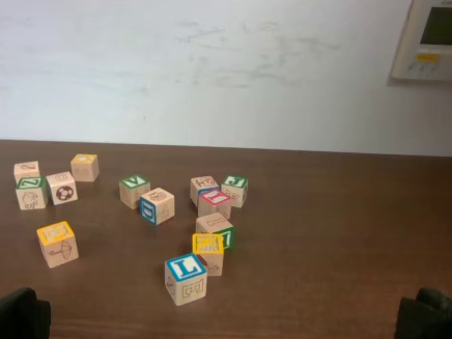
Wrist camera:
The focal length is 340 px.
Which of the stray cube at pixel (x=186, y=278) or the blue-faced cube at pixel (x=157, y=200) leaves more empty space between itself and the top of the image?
the stray cube
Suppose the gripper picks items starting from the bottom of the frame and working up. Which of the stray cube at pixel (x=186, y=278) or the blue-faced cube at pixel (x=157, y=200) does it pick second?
the blue-faced cube
